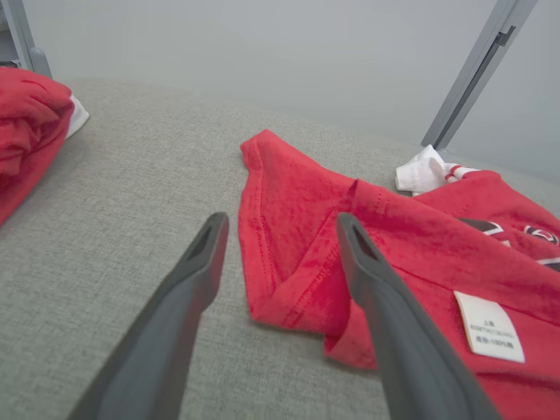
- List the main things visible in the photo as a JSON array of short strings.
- ["red garment with white tag", "red fabric at left edge", "two dark gripper fingers", "grey textured surface", "pale wall or panel", "grey metal posts"]
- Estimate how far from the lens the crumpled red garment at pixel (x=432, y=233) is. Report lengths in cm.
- 15.5 cm.
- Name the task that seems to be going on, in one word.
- Folding
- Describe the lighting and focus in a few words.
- Soft, even lighting; gripper fingers slightly blurred
